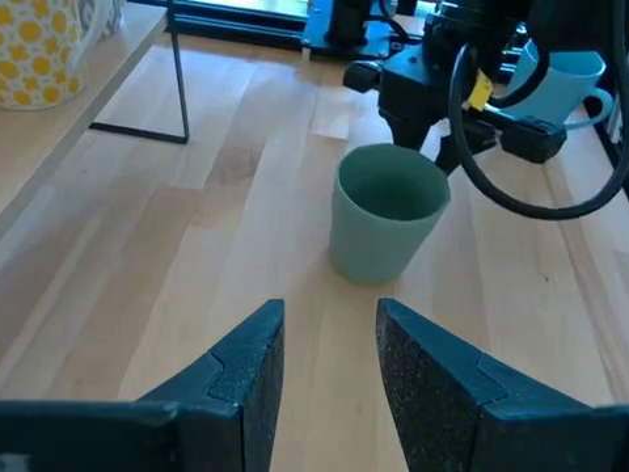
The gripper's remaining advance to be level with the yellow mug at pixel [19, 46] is 0.163 meters.
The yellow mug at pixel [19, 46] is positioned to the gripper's left.
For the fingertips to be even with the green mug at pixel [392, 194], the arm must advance 0.275 meters.
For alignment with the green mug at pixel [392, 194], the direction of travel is right.
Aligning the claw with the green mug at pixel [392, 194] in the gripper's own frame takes 0.081 meters right and 0.036 meters down.
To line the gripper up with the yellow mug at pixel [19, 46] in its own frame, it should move 0.164 meters left and 0.078 meters up.
